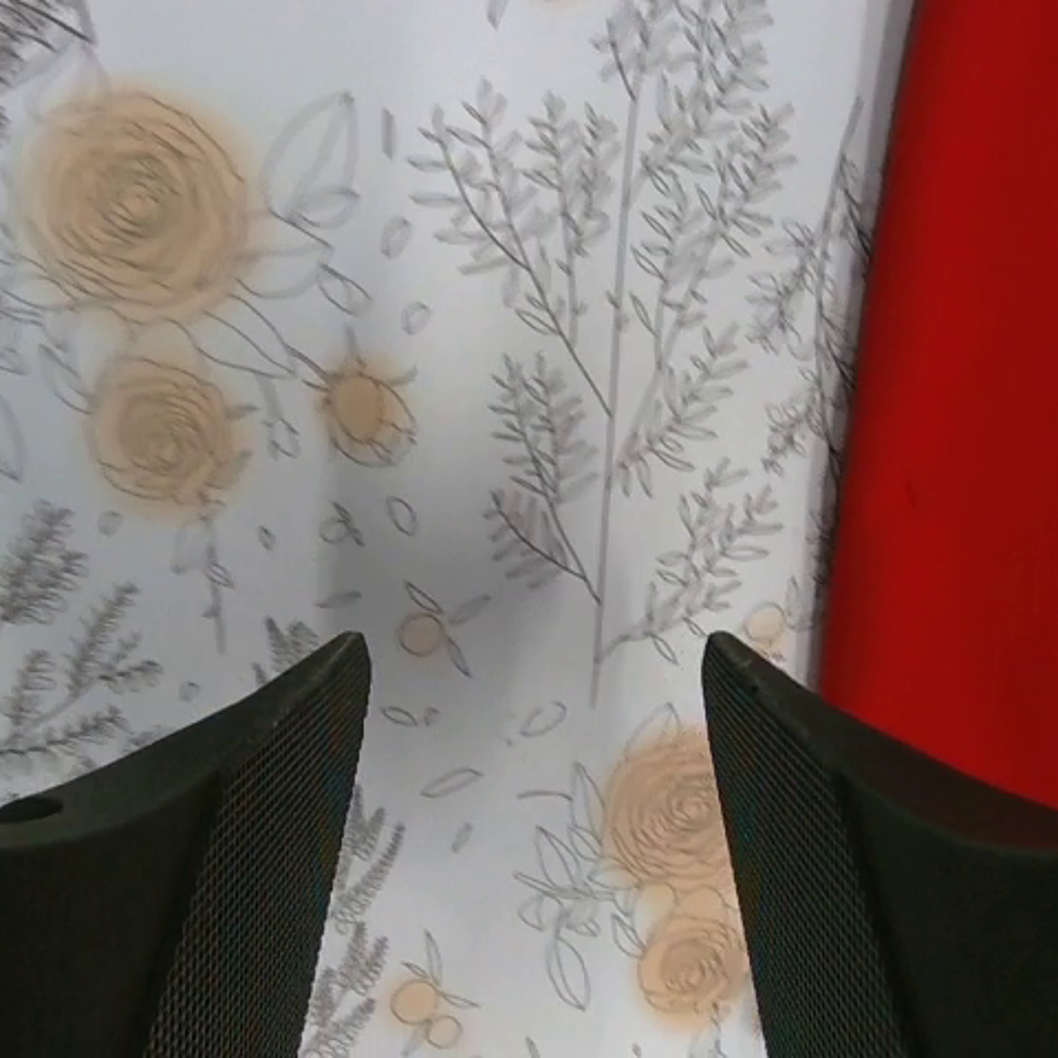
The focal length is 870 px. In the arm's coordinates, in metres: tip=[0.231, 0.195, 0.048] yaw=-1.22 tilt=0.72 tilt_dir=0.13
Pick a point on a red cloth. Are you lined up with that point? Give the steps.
Red cloth: pixel (1037, 596)
Where the gripper would land if lowered straight down: (502, 599)
Error right in the picture: about 0.125 m
Error up in the picture: about -0.003 m
Picture right, in the arm's axes = (cos(yaw), sin(yaw)) = (cos(-1.22), sin(-1.22)) = (0.344, -0.939)
Picture up, in the arm's axes = (-sin(yaw), cos(yaw)) = (0.939, 0.344)
Move = error right * picture right + error up * picture up = 0.125 * (0.344, -0.939) + (-0.003) * (0.939, 0.344) = (0.040, -0.118) m
Goal = tip + move = (0.231, 0.195) + (0.040, -0.118) = (0.271, 0.077) m
Length of the move = sqrt(0.040^2 + (-0.118)^2) = 0.125 m
Lined up (within 0.02 m)? 0.125 >= 0.02, so no
